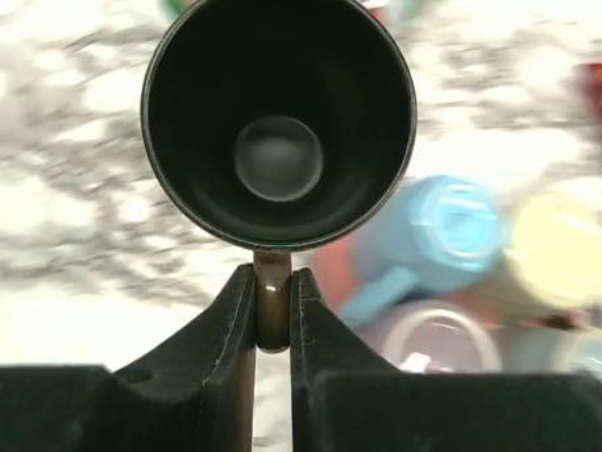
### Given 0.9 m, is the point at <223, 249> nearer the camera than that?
Yep.

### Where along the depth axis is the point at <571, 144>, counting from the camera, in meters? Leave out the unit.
0.477

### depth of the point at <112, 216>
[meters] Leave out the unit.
0.381

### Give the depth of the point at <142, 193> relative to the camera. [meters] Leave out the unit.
0.390

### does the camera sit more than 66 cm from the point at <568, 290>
Nope.

